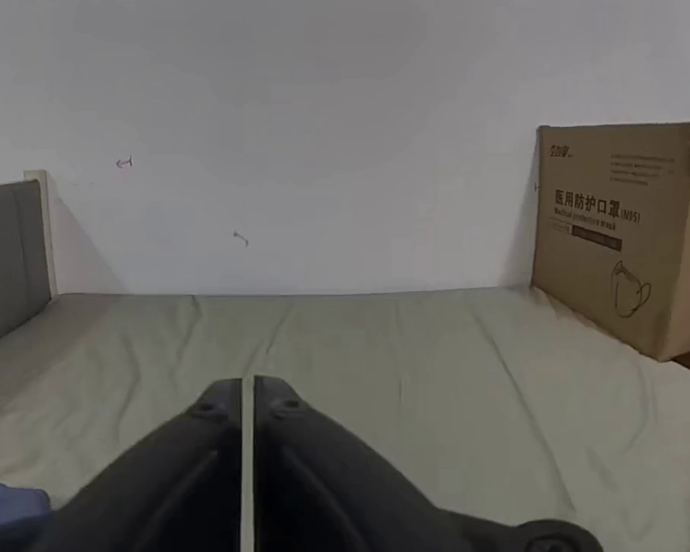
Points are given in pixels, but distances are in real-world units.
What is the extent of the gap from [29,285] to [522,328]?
1.263 meters

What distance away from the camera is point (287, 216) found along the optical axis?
119.2cm

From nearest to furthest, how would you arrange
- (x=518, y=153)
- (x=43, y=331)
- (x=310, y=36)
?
1. (x=43, y=331)
2. (x=310, y=36)
3. (x=518, y=153)

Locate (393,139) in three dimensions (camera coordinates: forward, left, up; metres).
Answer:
(1.181, -0.146, 0.377)

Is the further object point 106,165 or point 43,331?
point 106,165

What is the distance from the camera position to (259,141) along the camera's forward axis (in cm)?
112.1

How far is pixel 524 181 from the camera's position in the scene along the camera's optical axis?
4.226 ft

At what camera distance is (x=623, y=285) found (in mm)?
953

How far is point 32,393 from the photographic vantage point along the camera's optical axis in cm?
61.1

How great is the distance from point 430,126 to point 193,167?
0.685 m

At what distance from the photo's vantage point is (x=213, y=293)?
48.13 inches

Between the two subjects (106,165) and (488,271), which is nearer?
(106,165)

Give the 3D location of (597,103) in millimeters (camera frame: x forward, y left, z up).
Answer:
(1242, -876, 519)

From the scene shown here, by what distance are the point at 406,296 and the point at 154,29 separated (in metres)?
1.051

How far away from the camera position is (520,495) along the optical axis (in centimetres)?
50.2

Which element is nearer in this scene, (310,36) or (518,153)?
(310,36)

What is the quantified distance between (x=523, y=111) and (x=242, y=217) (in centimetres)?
91.4

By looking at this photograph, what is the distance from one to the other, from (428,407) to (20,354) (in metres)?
0.810

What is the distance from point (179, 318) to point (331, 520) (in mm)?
1034

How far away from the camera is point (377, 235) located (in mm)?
1250

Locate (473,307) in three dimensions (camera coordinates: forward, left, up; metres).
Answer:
(1.169, -0.352, -0.092)

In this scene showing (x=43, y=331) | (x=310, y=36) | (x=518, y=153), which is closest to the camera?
(x=43, y=331)

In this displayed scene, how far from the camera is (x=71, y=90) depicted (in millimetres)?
982
